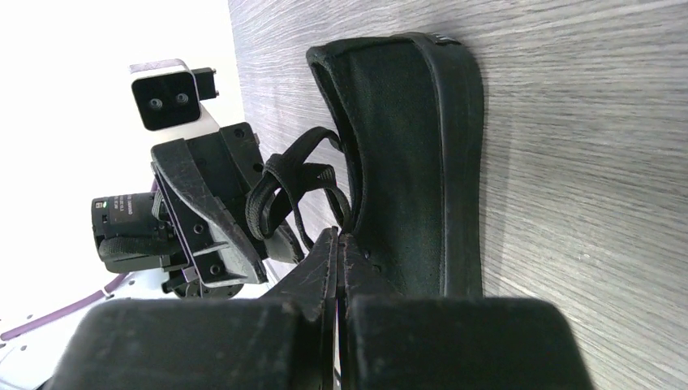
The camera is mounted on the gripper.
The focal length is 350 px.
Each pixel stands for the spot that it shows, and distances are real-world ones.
A straight line from the point at 555,277 to the point at 522,288 would be 2.1 cm long.
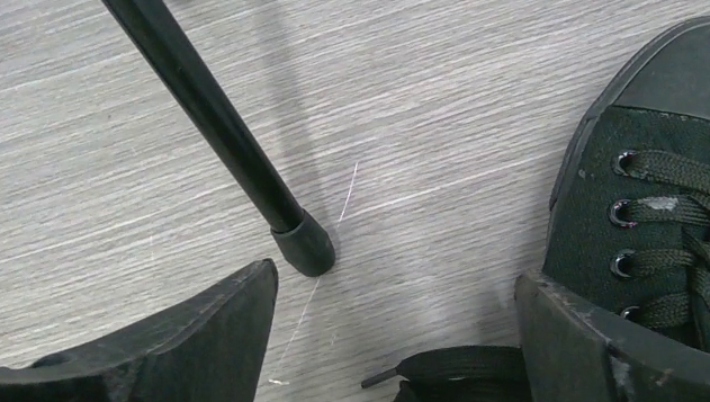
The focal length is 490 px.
A straight line from the point at 495,51 to the point at 396,26 would be 5.1 cm long.
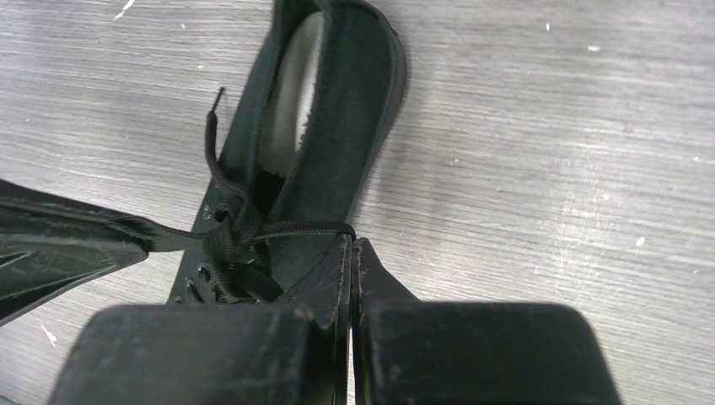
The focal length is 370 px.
A straight line from the point at 109,151 to the point at 291,38 would be 16.1 cm long.
